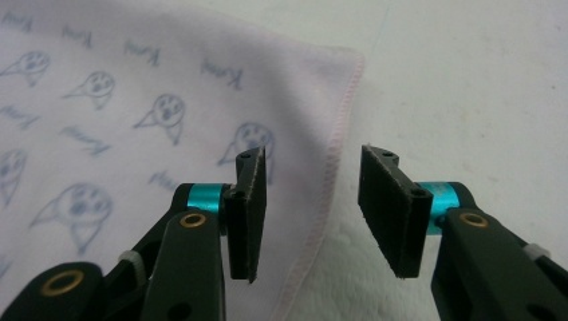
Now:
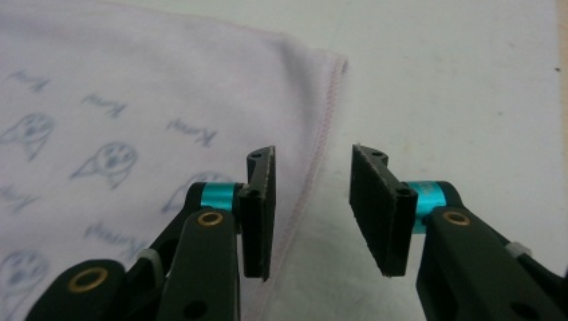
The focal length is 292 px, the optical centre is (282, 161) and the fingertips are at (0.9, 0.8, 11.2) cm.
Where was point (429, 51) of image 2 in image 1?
[477, 33]
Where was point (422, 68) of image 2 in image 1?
[472, 48]
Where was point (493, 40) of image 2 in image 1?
[540, 23]
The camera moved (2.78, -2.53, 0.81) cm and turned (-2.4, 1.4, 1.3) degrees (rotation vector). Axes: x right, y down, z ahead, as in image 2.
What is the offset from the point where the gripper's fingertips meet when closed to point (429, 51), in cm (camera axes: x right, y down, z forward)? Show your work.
In image 1: (477, 33)
Lens distortion: small
Corrected for the turn = (477, 33) rotated by (2.4, -1.4, -1.3) degrees = (467, 16)
Parallax in x = 467 - 429 = 38 px
Pixels from centre = 467 - 282 = 185 px
Depth = (focal length * move right - pixels from centre * move ahead) / parallax = (292 * 2.78 - 185 * 0.81) / 38 = (811.76 - 149.85) / 38 = 661.91 / 38 = 17.4 cm
Right of the camera = (x - centre x) * depth / focal length = (429 - 282) * 17.4 / 292 = 8.8 cm
Down from the camera = (y - centre y) * depth / focal length = (51 - 161) * 17.4 / 292 = -6.6 cm
From the fingertips = (right, down, depth) - fingertips = (8.8, -6.6, 17.4) - (0.9, 0.8, 11.2) = (7.9, -7.4, 6.2) cm
Would the fingertips close on that exact spot? no
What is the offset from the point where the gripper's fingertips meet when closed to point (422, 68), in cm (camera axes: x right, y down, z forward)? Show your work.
In image 1: (472, 48)
Lens distortion: small
Corrected for the turn = (472, 48) rotated by (2.4, -1.4, -1.3) degrees = (462, 31)
Parallax in x = 462 - 422 = 40 px
Pixels from centre = 462 - 282 = 180 px
Depth = (focal length * move right - pixels from centre * move ahead) / parallax = (292 * 2.78 - 180 * 0.81) / 40 = (811.76 - 145.8) / 40 = 665.96 / 40 = 16.6 cm
Right of the camera = (x - centre x) * depth / focal length = (422 - 282) * 16.6 / 292 = 8.0 cm
Down from the camera = (y - centre y) * depth / focal length = (68 - 161) * 16.6 / 292 = -5.3 cm
From the fingertips = (right, down, depth) - fingertips = (8.0, -5.3, 16.6) - (0.9, 0.8, 11.2) = (7.1, -6.1, 5.4) cm
Would the fingertips close on that exact spot? no
